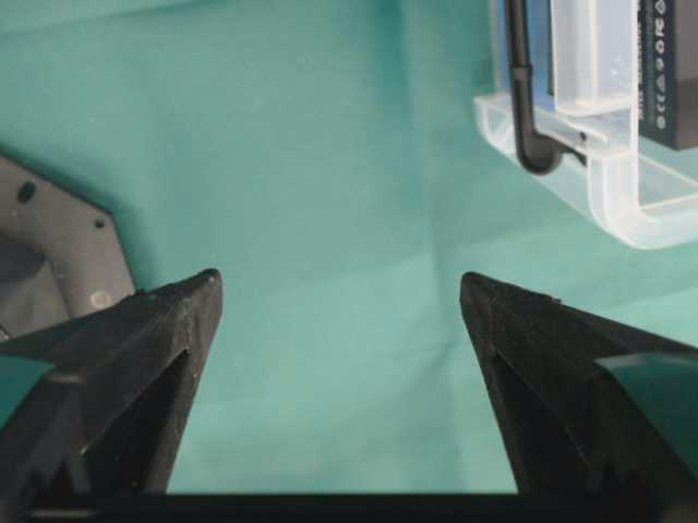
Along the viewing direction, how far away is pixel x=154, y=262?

43.0 centimeters

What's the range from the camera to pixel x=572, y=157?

31.5 centimeters

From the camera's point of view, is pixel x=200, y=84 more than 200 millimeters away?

yes

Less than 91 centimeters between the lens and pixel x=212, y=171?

yes

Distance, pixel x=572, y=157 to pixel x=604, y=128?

6.2 centimeters

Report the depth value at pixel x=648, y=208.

27.4 centimeters

